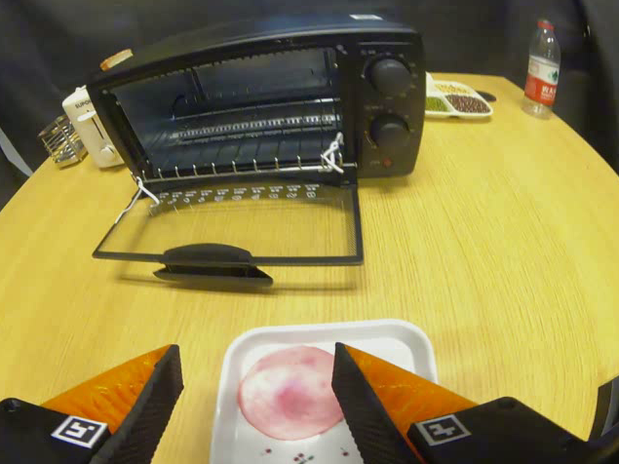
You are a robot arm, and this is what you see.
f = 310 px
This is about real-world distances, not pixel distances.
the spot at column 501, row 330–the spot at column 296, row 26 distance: 342 mm
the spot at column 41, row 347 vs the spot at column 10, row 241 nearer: the spot at column 41, row 347
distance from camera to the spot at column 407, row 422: 79 mm
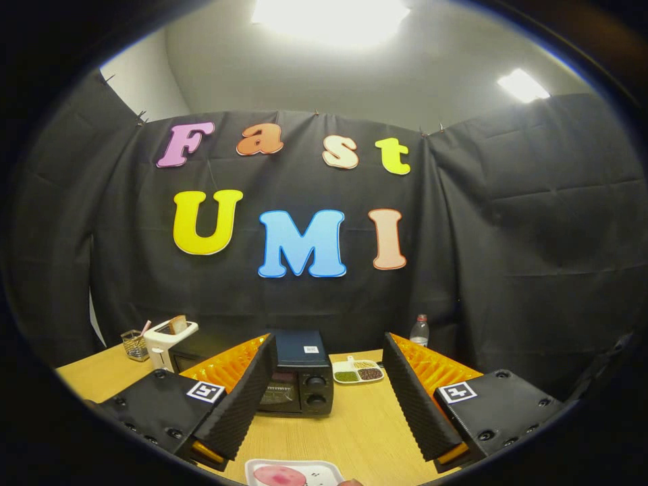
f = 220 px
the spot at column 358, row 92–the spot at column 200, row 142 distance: 993 mm
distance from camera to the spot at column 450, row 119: 1001 mm
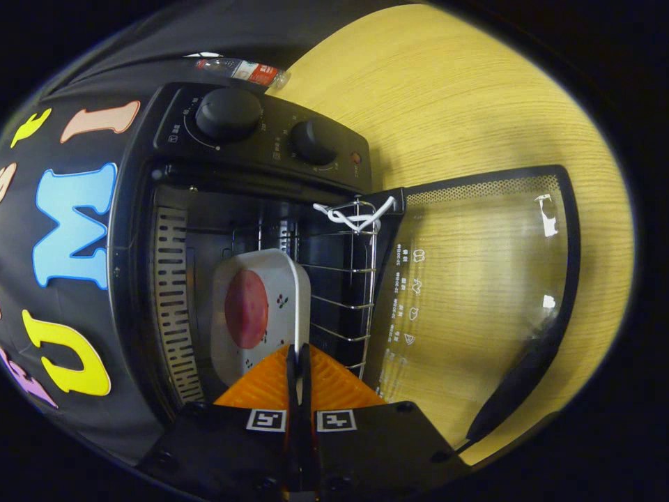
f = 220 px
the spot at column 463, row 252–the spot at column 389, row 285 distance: 67 mm
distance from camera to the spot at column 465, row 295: 128 mm
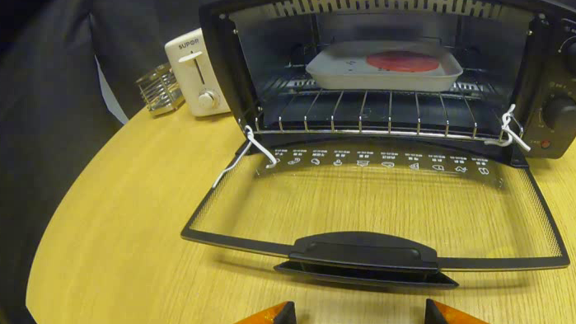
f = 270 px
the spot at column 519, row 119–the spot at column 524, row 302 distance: 161 mm
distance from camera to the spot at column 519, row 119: 147 mm
